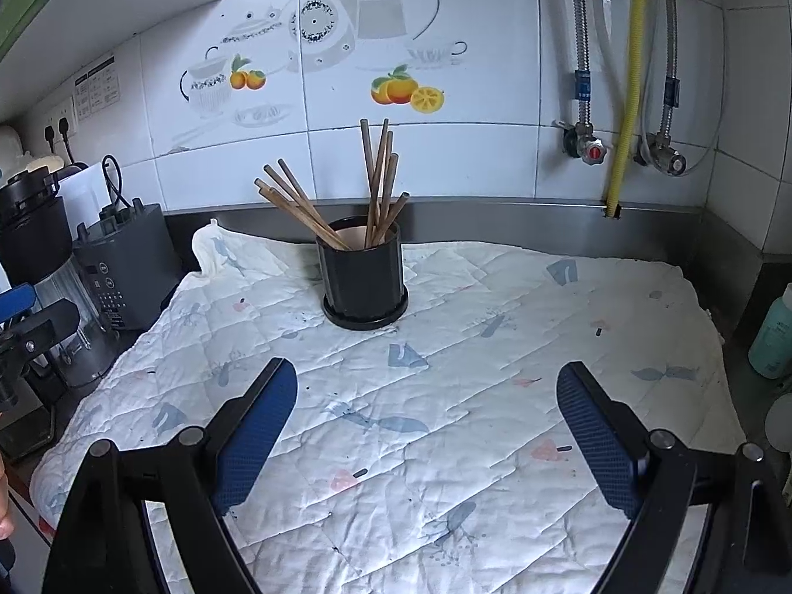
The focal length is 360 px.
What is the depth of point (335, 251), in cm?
39.2
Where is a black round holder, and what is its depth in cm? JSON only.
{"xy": [365, 294], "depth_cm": 42.0}
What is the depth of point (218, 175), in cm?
52.3
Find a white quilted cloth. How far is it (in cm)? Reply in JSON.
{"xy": [424, 479], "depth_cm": 26.0}
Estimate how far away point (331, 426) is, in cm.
31.0
